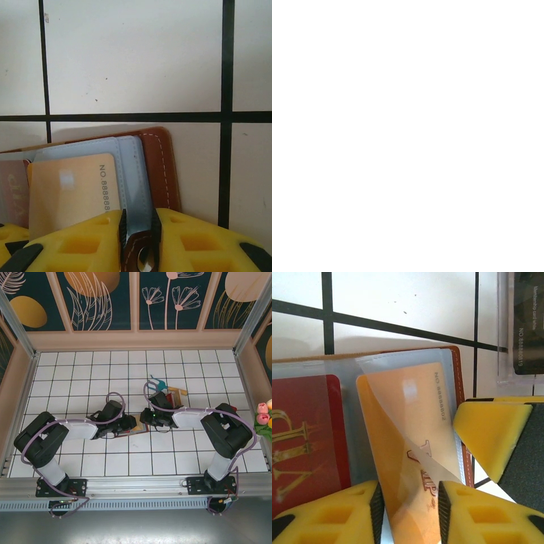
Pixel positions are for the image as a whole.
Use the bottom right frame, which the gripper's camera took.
- approach-axis distance from the jaw tips to the orange card @ [408, 419]: 1.5 centimetres.
- the orange card @ [408, 419] side-to-side offset from the gripper axis: 0.1 centimetres to the left.
